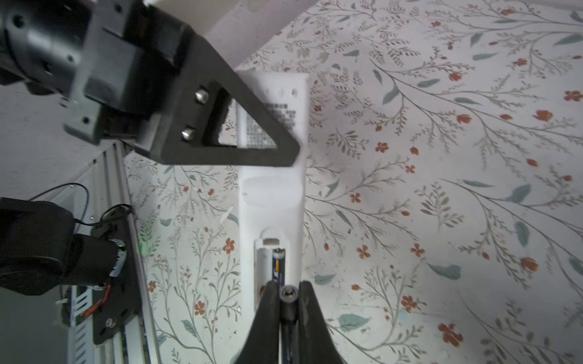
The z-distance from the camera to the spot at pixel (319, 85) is 37.6 cm.
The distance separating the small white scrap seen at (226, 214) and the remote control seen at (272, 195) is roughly 19.4 cm.
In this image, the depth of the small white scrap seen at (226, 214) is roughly 31.1 cm.
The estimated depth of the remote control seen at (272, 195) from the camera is 14.1 cm.
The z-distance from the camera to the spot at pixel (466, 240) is 20.8 cm.
